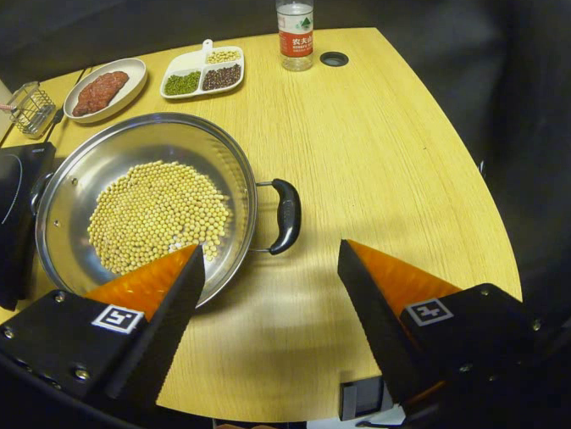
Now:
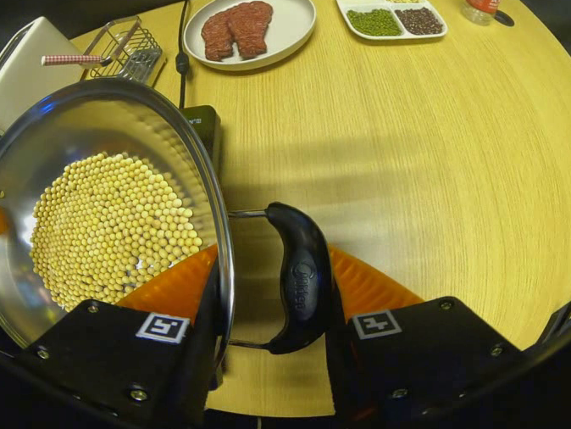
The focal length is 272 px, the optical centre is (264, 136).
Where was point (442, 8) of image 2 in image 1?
[258, 61]
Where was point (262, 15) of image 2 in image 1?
[115, 83]
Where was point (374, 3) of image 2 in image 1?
[195, 67]
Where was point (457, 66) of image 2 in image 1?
[236, 112]
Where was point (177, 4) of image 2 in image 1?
[79, 71]
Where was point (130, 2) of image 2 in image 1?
[54, 66]
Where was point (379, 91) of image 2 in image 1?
hidden
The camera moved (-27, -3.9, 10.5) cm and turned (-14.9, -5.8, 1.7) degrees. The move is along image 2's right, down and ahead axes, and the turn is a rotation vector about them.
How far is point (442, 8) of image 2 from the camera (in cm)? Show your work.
Match in image 1: (258, 61)
Lens distortion: too large to triangulate
Depth by eye: about 35.1 cm
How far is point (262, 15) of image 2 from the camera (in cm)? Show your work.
Match in image 1: (115, 83)
Lens distortion: too large to triangulate
Depth by eye: about 38.7 cm
